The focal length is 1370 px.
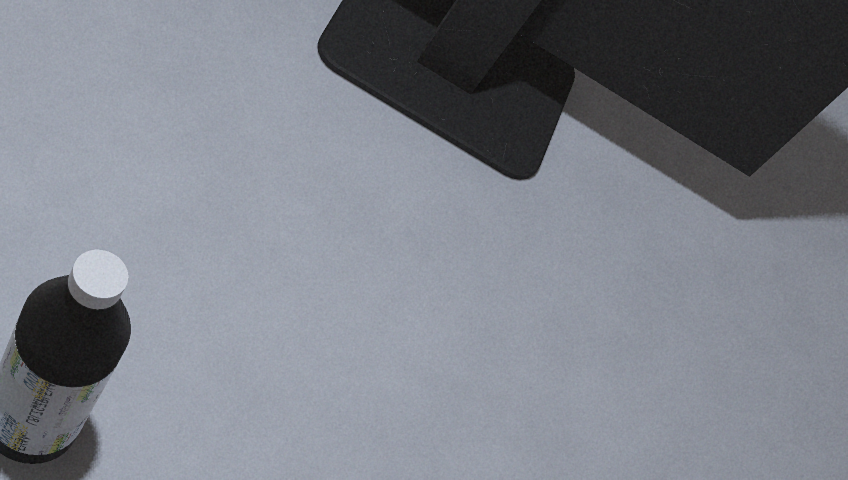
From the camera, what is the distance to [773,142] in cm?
116.1

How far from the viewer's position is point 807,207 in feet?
4.36

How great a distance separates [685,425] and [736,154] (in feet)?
0.79

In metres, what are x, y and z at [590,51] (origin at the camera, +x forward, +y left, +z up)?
(1.155, -0.140, 0.159)

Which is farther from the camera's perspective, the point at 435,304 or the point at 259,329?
the point at 435,304

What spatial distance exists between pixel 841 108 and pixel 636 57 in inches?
15.32

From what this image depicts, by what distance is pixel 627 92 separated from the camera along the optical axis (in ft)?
3.85

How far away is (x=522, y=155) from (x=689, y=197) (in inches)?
7.11

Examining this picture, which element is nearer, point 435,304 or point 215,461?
point 215,461

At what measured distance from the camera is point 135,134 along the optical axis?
1039mm

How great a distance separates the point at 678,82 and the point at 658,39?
0.151 ft

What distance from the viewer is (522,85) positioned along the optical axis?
123.2 cm

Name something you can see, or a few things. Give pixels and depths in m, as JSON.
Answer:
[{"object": "bottle", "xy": [62, 357], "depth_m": 0.765}]

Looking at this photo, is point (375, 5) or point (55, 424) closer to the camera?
point (55, 424)

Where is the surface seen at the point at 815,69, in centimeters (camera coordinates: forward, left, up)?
(109.4, -31.3, 13.6)

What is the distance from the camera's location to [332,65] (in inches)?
45.34

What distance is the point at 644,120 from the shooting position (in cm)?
129.3

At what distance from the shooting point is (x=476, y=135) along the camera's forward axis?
1176 millimetres
